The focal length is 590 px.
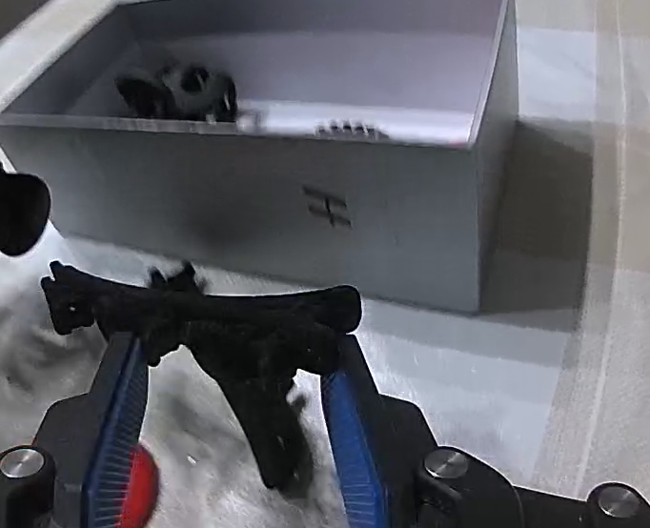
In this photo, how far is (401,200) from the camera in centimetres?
14.8

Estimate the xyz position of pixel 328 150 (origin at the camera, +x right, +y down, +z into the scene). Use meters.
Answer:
(0.001, -0.028, 0.144)

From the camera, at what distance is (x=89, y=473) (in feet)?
0.25

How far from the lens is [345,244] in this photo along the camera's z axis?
17.1 centimetres

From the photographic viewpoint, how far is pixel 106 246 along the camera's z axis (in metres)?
0.23

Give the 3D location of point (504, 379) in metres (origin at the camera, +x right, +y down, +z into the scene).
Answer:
(0.051, 0.033, 0.159)

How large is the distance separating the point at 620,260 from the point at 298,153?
11.0cm

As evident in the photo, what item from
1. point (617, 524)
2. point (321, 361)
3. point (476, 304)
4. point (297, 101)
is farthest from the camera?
point (297, 101)

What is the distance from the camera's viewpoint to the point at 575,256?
17.9cm

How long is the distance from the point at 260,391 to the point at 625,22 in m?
0.26

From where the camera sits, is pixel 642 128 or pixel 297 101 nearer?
pixel 642 128

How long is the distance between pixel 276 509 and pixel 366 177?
90 mm

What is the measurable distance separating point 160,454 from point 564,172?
168 millimetres

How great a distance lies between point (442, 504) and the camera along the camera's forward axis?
76 millimetres

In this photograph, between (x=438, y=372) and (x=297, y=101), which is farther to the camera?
(x=297, y=101)

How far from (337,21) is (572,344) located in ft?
0.49

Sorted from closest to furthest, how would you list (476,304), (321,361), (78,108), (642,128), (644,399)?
(321,361) → (644,399) → (476,304) → (642,128) → (78,108)

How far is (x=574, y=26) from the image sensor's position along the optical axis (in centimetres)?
26.4

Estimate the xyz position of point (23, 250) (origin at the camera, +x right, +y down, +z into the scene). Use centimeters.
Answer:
(-9.6, -0.3, 17.2)

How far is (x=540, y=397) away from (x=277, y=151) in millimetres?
98

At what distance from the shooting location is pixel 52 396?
18.3cm

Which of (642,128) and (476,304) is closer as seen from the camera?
(476,304)

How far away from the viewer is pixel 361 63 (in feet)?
0.76
